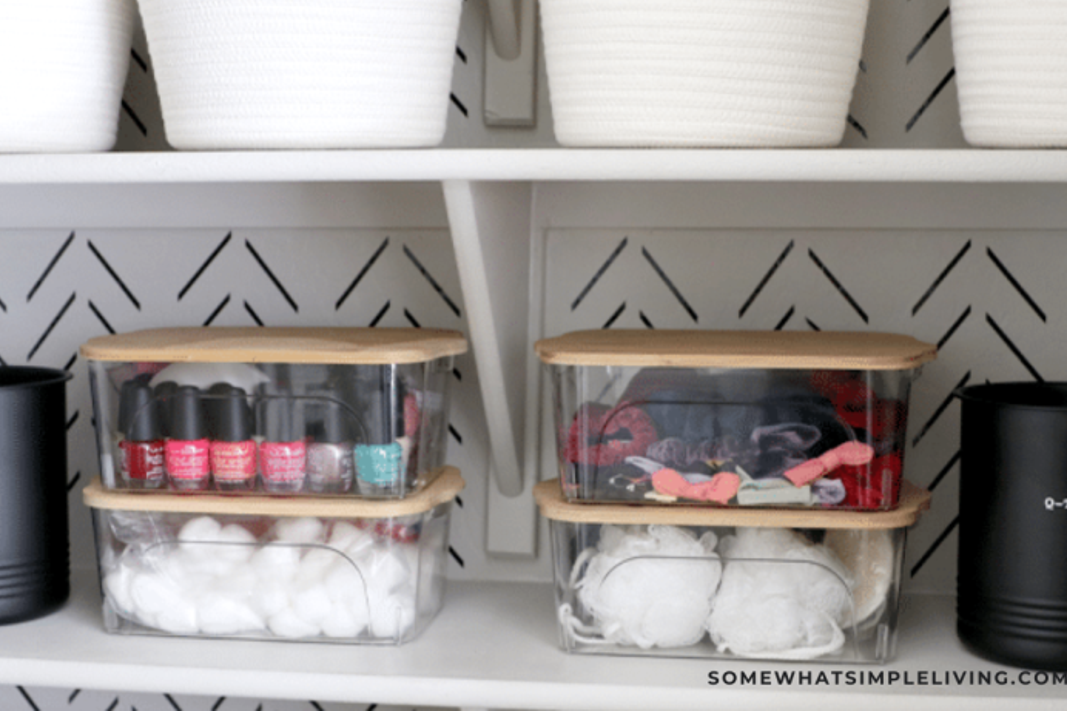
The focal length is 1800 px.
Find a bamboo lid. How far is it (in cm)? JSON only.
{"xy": [739, 350], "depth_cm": 125.6}
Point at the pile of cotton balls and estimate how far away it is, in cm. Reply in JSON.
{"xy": [267, 582], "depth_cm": 129.0}
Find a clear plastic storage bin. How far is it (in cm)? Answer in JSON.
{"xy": [727, 579], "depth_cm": 125.7}
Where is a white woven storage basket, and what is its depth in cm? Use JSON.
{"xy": [708, 8], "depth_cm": 120.7}
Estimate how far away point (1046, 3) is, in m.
1.189
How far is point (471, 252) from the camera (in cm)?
126.8
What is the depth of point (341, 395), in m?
1.279
